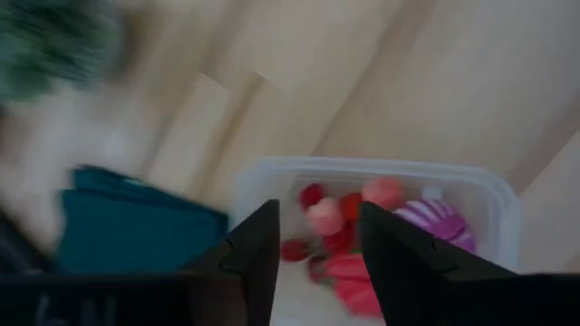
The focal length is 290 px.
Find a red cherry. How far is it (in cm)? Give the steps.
Position in the image: (311, 195)
Endpoints: (298, 202), (322, 188)
Size in pixels = √((322 - 298)² + (202 - 188)²) = 28 px
Real size ≈ 2.3 cm
Distance from the camera = focal length · real size / size in pixels = 290 · 2.3 / 28 = 23.8 cm
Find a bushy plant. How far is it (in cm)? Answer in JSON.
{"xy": [59, 33], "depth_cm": 22.2}
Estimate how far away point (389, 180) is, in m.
0.221
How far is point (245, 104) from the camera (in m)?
0.261
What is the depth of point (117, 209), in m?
0.302
